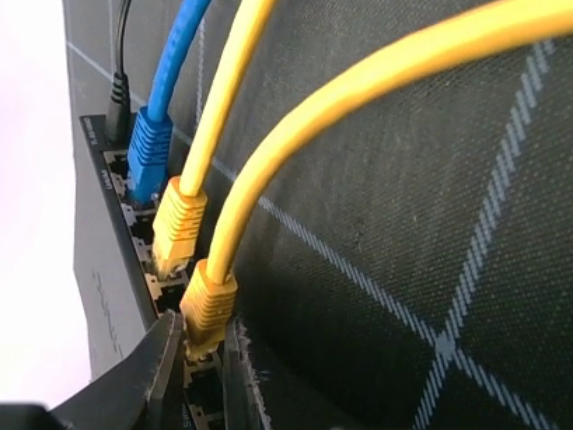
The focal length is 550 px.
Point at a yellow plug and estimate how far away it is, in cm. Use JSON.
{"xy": [208, 301], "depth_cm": 13.4}
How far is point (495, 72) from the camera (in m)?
0.070
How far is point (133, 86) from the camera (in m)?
0.220
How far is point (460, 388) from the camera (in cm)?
8.4
